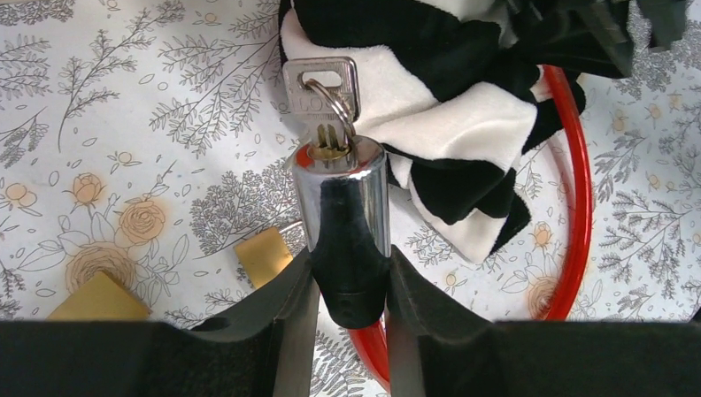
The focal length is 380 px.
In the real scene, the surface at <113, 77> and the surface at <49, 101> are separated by 4.1 cm, point to point.
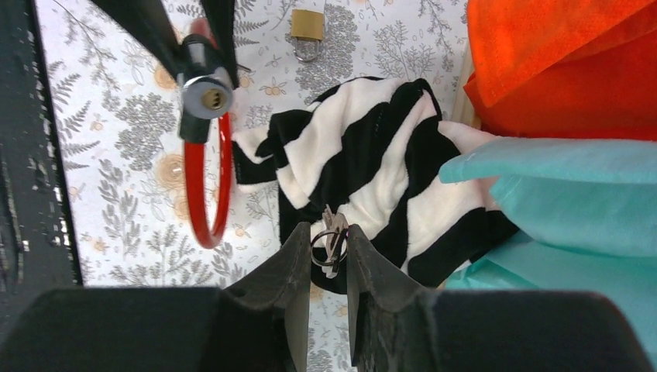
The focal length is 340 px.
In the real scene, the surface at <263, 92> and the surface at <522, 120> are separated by 27.4 cm, point to point.
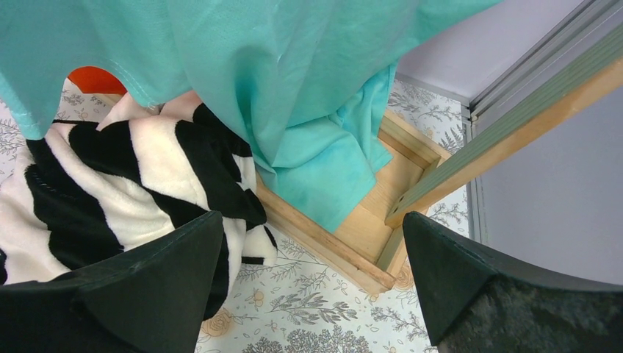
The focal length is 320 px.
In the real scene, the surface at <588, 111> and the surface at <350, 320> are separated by 41.5 cm, point to point.
